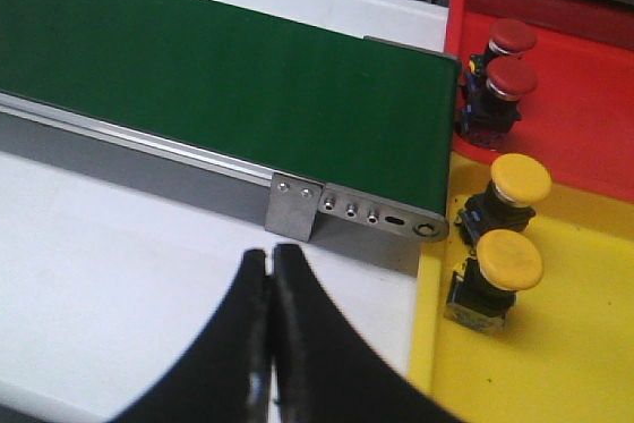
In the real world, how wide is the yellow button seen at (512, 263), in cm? I'd estimate 3.5 cm.
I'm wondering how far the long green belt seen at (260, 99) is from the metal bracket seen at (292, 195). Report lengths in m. About 0.074 m.
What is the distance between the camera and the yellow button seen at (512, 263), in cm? The yellow button seen at (512, 263) sits about 31.8 cm away.
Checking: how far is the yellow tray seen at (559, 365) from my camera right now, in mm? I'd say 357 mm.
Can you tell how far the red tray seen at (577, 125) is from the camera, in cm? Approximately 49.6 cm.
